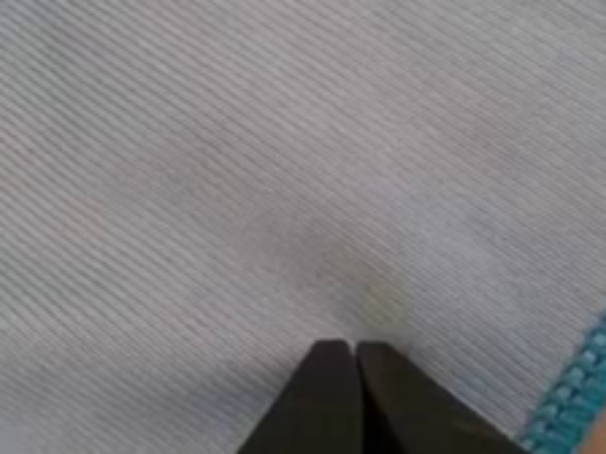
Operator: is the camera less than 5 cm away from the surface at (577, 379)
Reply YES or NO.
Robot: NO
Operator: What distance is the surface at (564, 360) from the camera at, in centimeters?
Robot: 10.4 cm
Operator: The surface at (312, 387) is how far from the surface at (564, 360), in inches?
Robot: 1.3 in
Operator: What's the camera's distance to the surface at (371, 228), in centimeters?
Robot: 11.1 cm
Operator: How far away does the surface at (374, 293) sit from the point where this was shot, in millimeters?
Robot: 111 mm
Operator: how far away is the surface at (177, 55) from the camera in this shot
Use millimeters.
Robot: 119 mm
